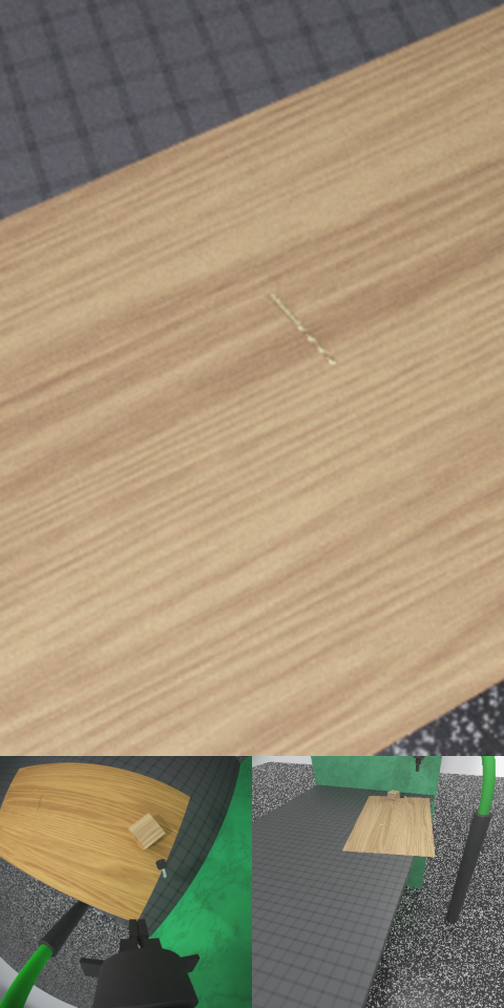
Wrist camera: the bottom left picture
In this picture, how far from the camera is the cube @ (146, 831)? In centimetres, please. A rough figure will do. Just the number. 22
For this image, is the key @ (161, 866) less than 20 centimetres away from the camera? no
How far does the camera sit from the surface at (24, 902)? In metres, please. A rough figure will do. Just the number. 1.24
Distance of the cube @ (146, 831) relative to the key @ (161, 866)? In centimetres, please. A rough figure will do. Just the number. 10
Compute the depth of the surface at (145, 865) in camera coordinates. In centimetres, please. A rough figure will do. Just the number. 29
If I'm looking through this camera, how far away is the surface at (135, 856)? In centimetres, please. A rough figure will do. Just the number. 28
